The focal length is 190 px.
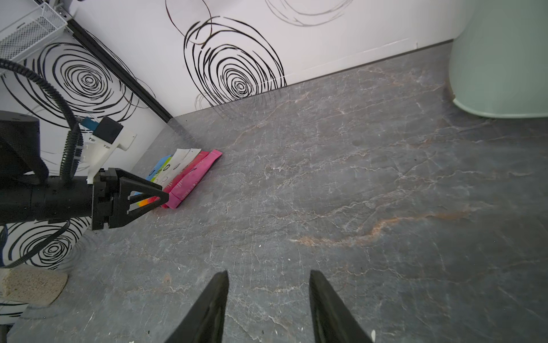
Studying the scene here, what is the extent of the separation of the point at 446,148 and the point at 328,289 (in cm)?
23.2

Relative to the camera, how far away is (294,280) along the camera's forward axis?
214 mm

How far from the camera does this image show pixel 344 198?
0.783 ft

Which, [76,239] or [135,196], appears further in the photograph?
[76,239]

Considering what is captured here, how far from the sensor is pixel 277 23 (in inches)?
15.72

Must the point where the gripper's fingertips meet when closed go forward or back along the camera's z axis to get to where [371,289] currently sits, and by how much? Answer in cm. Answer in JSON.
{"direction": "forward", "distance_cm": 8.2}

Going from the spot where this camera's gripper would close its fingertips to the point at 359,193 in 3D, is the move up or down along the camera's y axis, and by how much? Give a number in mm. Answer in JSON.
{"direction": "up", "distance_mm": 24}

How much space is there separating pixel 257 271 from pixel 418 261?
17.0 cm

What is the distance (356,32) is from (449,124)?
24.0 cm

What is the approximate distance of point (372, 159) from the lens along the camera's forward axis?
0.815ft

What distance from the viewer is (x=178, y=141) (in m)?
0.604

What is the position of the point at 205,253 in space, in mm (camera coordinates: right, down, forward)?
(-99, 121, 298)

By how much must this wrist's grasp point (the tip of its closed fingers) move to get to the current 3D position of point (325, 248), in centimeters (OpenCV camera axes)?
(6.3, 3.2, 12.2)

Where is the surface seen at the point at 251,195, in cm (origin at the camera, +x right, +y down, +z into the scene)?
(-3.0, 3.8, 32.0)

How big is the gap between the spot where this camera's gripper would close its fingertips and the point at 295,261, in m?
0.143

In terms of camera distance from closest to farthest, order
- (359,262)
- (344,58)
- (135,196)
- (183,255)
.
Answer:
(359,262) → (183,255) → (135,196) → (344,58)

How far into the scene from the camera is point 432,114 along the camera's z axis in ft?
0.794

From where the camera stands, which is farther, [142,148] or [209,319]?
[142,148]

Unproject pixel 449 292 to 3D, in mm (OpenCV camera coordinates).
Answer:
(144, 91, 153)

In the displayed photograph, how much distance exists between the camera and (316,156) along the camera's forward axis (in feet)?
0.977

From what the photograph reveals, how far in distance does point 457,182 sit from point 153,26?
70.0 centimetres

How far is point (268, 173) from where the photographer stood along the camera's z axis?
1.079 feet

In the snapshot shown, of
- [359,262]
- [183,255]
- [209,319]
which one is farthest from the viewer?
[183,255]

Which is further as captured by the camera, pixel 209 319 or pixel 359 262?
pixel 359 262

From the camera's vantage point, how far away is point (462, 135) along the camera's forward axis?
21.1cm

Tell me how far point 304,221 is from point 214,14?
46.2cm

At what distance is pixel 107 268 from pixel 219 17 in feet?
1.870
